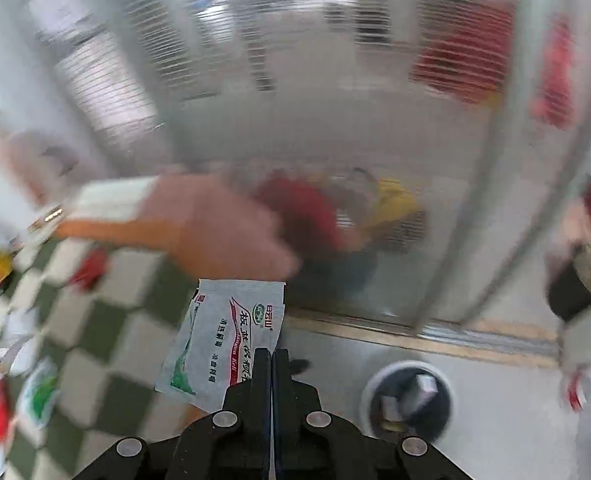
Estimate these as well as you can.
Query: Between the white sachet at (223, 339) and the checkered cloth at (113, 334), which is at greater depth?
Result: The checkered cloth
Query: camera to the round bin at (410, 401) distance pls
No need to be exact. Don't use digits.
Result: Twenty-eight inches
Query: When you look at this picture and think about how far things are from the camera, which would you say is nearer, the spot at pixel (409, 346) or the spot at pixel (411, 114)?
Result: The spot at pixel (411, 114)
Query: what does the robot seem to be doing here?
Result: picking up wrappers, maybe to bin them
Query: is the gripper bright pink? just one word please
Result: no
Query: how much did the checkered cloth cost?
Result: i can't tell the cloth's price from a photo.
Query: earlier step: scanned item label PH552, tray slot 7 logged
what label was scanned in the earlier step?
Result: the scanned item label was PH552.
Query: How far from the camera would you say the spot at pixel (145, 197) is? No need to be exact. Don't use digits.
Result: Sixteen inches
